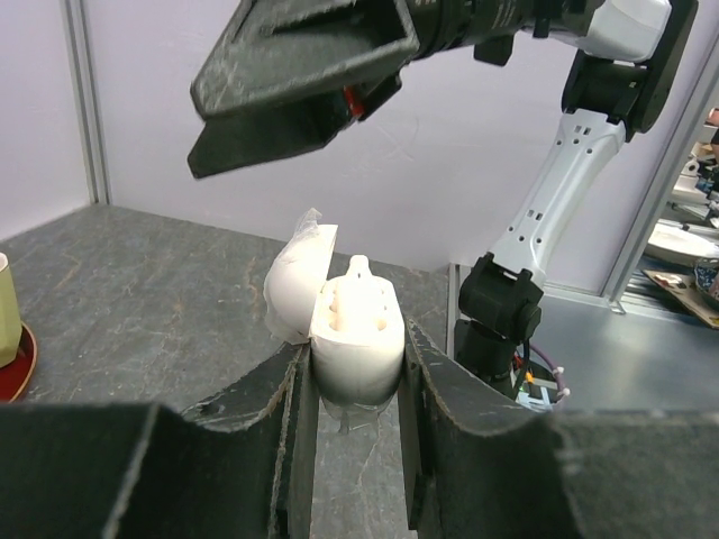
Looking at this photo, what's the depth of pixel [294, 249]? I need it in millimeters. -> 134
Looking at this photo, what's the depth of pixel [561, 231]? I need it in millimeters. -> 482
Distance of pixel [491, 109] from the lens? I need it in millimeters. -> 712
What's the depth of pixel [664, 257] in this frame? I need it in millimeters. -> 954
Which object, pixel [426, 26] or pixel [120, 174], has more distance to the camera? -> pixel [120, 174]
